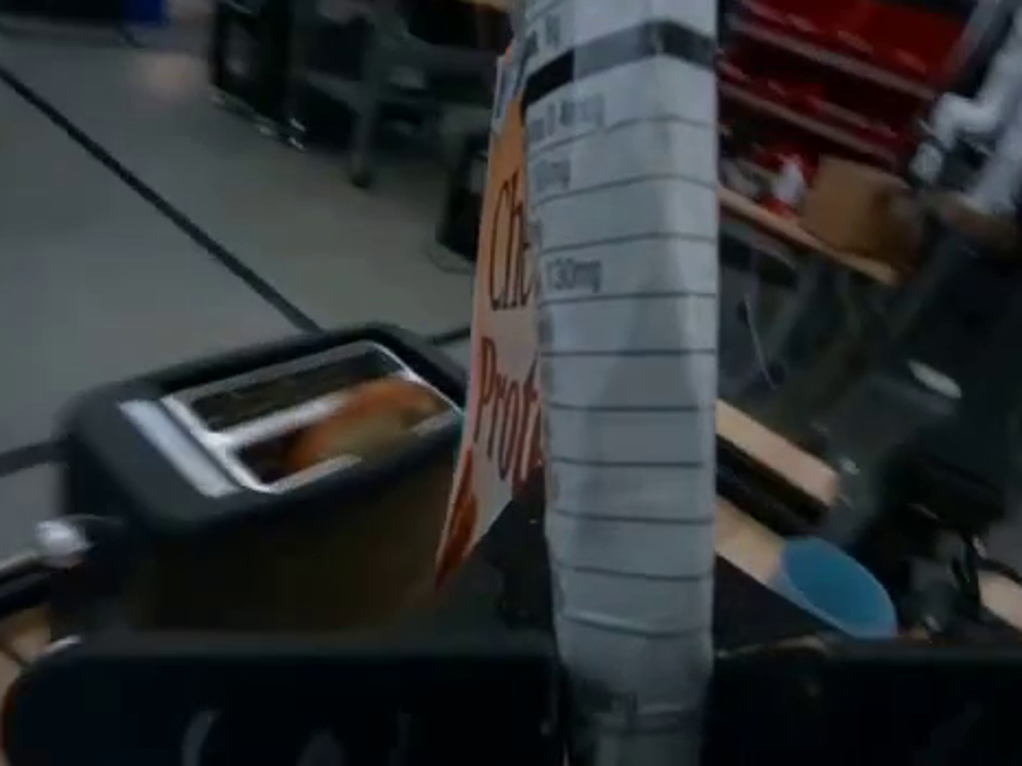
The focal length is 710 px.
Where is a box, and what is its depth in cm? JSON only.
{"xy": [858, 206], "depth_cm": 230.8}
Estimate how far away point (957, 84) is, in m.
3.391
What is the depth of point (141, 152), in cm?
308.8
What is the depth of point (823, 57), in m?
3.656
